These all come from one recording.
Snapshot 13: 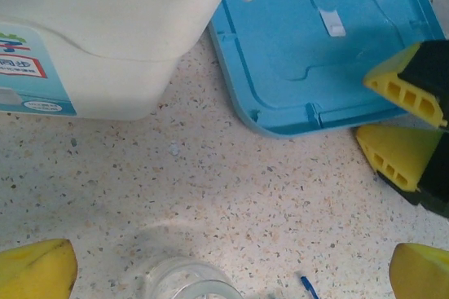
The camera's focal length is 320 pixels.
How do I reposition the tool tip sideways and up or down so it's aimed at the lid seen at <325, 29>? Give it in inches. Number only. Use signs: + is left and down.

-3.3, -1.4

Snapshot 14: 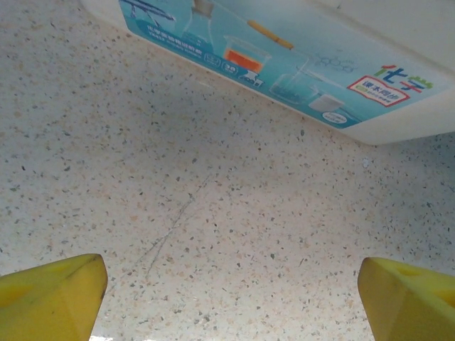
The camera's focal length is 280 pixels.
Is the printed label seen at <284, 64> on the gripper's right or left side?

right

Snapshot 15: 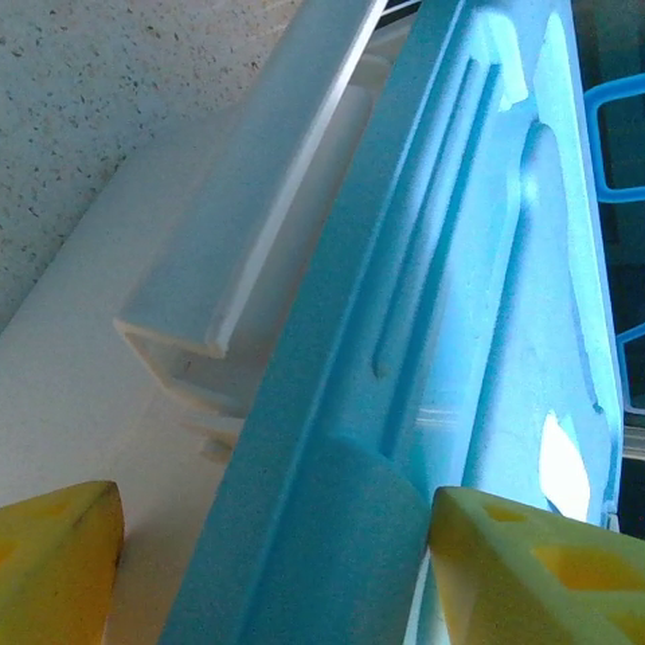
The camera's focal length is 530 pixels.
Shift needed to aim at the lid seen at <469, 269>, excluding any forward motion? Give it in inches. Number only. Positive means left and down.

-1.5, -1.4

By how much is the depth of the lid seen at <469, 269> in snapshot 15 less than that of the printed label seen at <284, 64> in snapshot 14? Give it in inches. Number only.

2.5

